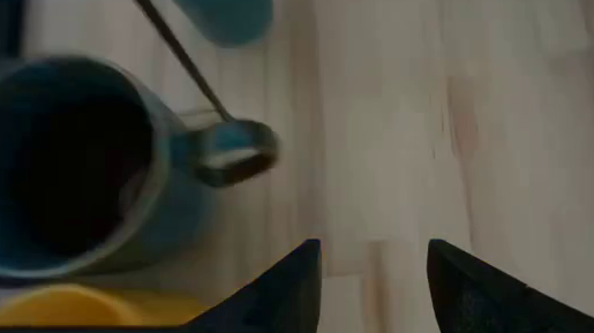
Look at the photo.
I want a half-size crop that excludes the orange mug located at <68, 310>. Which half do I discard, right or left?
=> Left.
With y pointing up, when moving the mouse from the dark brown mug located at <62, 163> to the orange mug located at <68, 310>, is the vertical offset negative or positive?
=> Negative.
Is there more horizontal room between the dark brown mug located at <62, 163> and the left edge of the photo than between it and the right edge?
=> No.
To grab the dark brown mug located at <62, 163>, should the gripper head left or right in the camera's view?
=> Left.
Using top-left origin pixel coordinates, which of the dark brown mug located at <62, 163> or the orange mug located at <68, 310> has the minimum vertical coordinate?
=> The dark brown mug.
